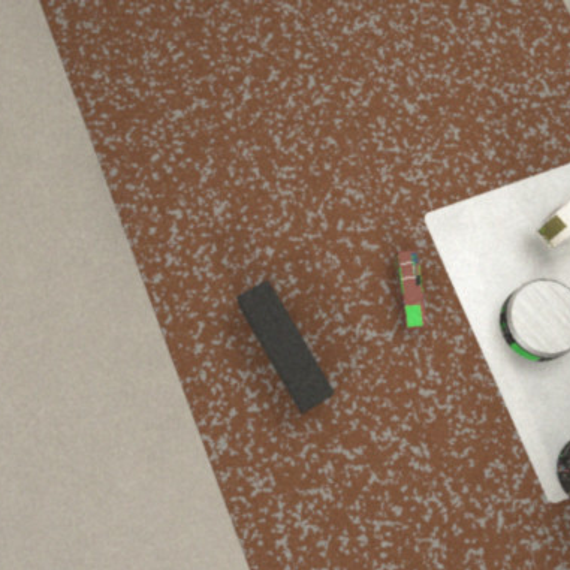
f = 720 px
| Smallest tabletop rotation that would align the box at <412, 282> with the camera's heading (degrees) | 6° |
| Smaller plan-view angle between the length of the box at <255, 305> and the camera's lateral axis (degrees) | 60° |
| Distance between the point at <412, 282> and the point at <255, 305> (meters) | 0.170 meters |
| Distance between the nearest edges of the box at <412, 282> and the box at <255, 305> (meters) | 0.103 meters |
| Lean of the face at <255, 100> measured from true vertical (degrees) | 90° |
